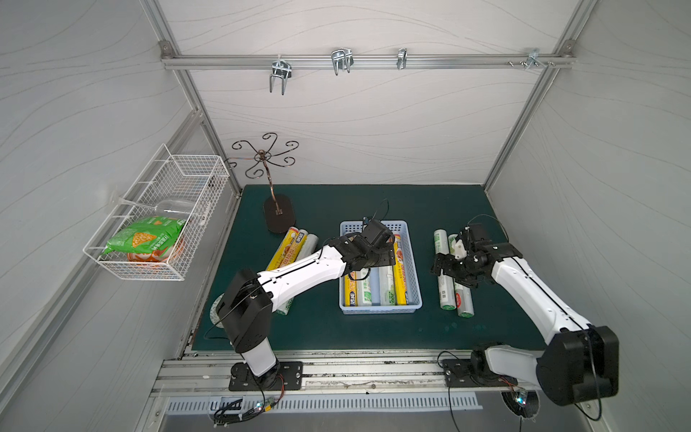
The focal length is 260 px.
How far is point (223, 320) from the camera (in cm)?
46.9
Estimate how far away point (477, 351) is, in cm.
68.8
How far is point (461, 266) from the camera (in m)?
0.72
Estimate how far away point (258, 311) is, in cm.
42.2
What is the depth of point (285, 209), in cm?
112.1
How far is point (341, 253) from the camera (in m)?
0.58
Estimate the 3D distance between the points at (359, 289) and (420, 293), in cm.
19.6
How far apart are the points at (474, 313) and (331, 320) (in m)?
0.46
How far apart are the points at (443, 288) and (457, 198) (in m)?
0.49
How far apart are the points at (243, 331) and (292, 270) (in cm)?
12.6
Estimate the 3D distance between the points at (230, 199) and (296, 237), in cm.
43.3
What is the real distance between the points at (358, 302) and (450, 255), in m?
0.33
